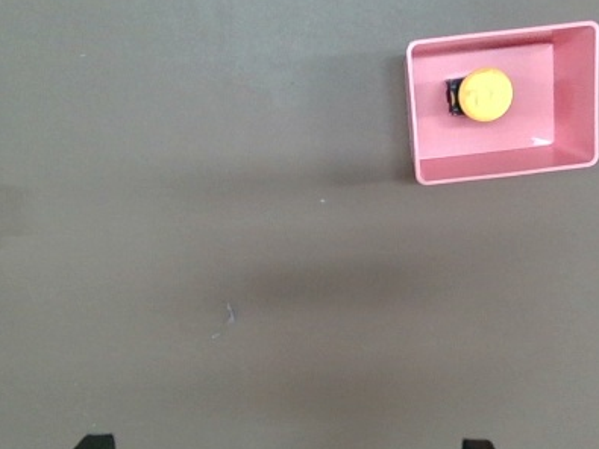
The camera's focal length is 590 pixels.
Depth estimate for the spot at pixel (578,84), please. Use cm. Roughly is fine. Approximately 46 cm.
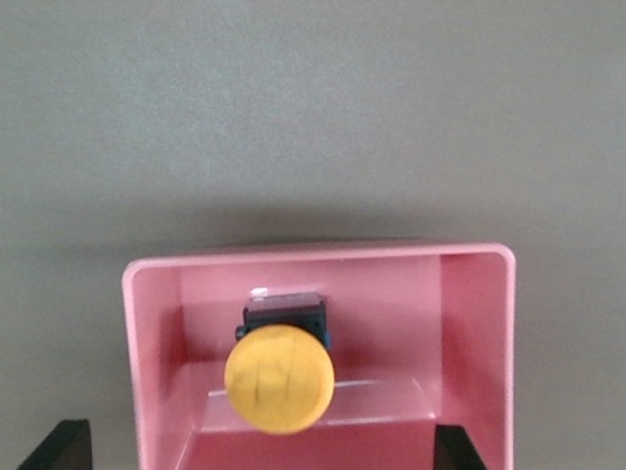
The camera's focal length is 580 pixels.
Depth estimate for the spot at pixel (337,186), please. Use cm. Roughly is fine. Approximately 28 cm.
